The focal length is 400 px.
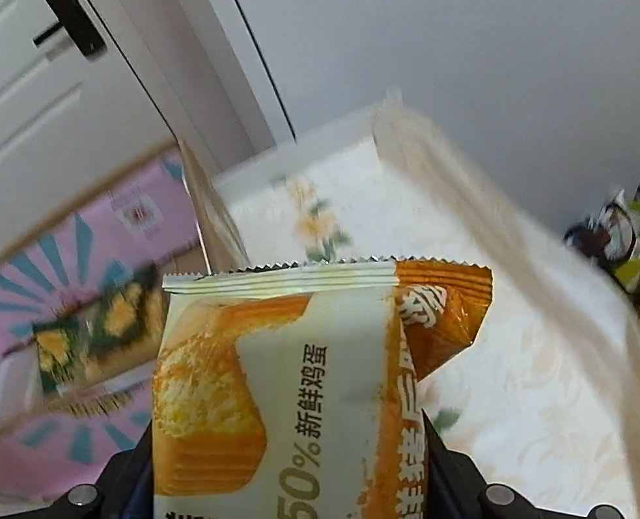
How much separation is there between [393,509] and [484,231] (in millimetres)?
219

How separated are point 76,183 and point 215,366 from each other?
1.24 meters

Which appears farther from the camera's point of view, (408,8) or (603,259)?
(603,259)

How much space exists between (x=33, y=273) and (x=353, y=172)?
0.29m

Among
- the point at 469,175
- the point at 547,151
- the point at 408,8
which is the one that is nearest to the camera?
the point at 469,175

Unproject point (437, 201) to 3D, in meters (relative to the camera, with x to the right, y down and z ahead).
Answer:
(0.089, -0.045, 0.291)

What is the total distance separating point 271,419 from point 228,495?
1.7 cm

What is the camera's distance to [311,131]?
36.6 cm

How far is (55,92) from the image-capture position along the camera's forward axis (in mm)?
840

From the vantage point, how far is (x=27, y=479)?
0.622 feet

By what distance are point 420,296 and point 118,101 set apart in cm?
113.4

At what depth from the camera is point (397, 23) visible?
316mm

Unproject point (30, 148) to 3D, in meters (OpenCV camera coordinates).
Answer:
(-0.820, -0.357, 0.907)

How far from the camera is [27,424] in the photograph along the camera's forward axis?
0.15 meters

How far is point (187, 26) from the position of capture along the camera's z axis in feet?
2.93

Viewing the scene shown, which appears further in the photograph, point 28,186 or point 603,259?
point 28,186

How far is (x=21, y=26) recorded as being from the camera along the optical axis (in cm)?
67.2

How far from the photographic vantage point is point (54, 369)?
26.2 cm

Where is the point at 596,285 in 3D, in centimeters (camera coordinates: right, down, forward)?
(15.4, 0.8, 18.3)

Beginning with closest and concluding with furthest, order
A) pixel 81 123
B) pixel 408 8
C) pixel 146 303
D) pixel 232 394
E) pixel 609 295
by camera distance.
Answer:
pixel 232 394 → pixel 609 295 → pixel 146 303 → pixel 408 8 → pixel 81 123

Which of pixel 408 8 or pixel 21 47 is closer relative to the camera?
pixel 408 8

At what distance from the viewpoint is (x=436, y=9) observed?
1.042 ft

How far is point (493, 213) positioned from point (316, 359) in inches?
7.74
